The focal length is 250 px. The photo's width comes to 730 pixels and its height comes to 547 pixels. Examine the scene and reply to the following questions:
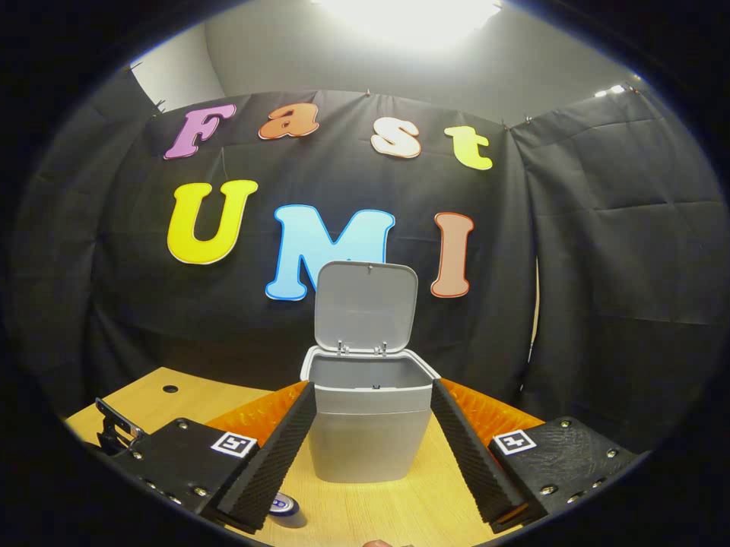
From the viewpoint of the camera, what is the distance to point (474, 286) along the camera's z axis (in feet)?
2.42

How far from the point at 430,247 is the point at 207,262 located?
0.67 meters

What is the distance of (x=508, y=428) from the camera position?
7.2 centimetres

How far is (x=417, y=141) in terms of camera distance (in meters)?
0.74

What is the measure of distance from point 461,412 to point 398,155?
82.1 cm

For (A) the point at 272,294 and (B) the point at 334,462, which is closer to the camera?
(B) the point at 334,462

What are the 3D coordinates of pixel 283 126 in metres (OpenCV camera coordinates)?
(-0.295, -0.596, 0.675)

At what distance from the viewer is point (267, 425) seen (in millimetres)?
85

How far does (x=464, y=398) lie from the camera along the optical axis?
112 mm

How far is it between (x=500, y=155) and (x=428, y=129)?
329 millimetres

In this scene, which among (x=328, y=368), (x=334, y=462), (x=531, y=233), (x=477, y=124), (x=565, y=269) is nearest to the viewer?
(x=334, y=462)

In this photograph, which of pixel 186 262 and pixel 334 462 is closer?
pixel 334 462

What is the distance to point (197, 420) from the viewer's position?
0.38 metres

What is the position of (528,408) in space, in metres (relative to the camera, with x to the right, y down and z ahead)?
(0.594, 0.557, 0.598)

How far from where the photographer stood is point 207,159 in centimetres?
62.3

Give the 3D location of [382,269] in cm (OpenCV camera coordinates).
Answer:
(3.3, -0.9, 43.9)

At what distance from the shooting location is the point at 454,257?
713 mm

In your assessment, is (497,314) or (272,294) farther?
(497,314)

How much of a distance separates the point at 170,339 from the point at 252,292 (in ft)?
1.28

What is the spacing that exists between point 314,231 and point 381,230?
185 millimetres

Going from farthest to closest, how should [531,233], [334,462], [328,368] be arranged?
1. [531,233]
2. [328,368]
3. [334,462]

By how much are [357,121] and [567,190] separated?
790mm

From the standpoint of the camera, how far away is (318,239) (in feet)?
2.10
